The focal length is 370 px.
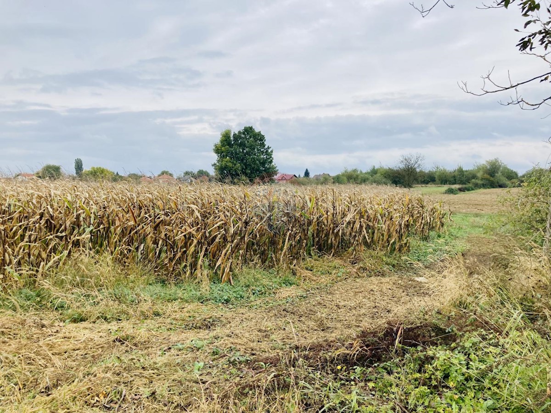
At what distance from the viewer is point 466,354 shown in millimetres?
3305

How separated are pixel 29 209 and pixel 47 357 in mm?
3222

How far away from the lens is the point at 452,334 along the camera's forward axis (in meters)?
3.65

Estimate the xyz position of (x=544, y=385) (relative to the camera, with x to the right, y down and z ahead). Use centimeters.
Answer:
(189, 126, 260)

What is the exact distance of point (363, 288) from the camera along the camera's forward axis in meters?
6.05

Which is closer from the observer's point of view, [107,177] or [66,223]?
[66,223]

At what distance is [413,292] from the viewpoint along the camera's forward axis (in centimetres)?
596

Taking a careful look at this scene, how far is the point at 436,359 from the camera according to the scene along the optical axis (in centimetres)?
320

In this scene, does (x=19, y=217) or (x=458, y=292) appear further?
(x=19, y=217)

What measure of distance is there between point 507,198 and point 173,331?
320 inches

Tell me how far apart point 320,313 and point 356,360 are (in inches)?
61.6

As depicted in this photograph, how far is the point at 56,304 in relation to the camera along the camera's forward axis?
15.7 ft

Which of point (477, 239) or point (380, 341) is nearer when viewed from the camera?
point (380, 341)

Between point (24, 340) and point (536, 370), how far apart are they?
470 cm

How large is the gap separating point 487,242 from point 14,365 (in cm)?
946

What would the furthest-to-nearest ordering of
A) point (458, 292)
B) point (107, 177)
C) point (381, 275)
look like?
point (107, 177)
point (381, 275)
point (458, 292)

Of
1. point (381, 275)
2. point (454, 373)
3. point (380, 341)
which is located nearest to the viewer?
point (454, 373)

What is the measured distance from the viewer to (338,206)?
301 inches

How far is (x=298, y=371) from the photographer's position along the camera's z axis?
3.19 m

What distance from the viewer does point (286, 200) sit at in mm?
7105

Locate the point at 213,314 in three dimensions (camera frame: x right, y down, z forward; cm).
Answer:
(-81, 141, 483)

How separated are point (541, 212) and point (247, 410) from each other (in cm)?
736

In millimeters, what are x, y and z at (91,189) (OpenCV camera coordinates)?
(-3411, -319, 6852)
